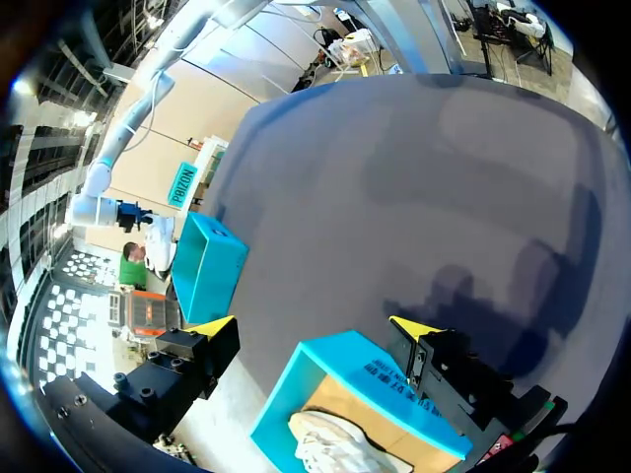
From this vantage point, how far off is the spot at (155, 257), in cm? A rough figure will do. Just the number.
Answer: 51
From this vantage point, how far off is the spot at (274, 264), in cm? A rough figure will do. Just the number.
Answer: 54
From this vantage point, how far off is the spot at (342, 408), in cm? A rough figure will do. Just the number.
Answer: 31
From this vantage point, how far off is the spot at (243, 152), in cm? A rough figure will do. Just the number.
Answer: 86
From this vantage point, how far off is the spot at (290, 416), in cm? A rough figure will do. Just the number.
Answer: 34
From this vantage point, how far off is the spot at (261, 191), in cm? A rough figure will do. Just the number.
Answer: 66
